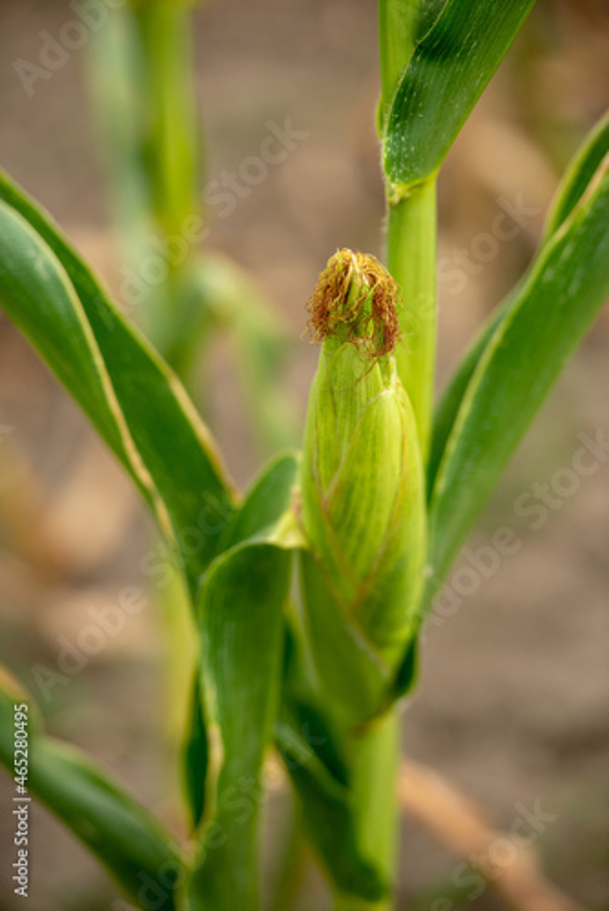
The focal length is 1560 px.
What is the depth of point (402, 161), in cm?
59.6
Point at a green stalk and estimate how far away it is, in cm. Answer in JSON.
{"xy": [416, 294], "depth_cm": 63.1}
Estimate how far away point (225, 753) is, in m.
0.655
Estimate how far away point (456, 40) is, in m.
0.581
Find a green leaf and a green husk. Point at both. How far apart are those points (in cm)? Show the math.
Green leaf: at (236, 534), depth ≈ 66.8 cm
Green husk: at (360, 487), depth ≈ 60.9 cm
Difference in the image plane ≈ 5.5 cm
Depth difference = 66.8 - 60.9 = 5.9 cm
Straight-line distance = √(difference in the image plane² + depth difference²) = √(5.5² + 5.9²) = 8.1 cm
